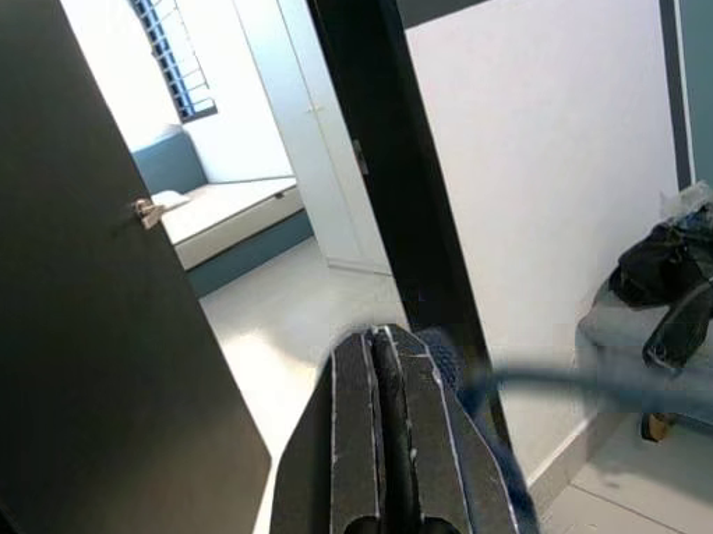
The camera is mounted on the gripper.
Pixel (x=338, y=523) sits 7 cm from the camera.
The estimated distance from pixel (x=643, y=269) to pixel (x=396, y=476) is 114 cm.
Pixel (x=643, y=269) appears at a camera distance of 108 cm.
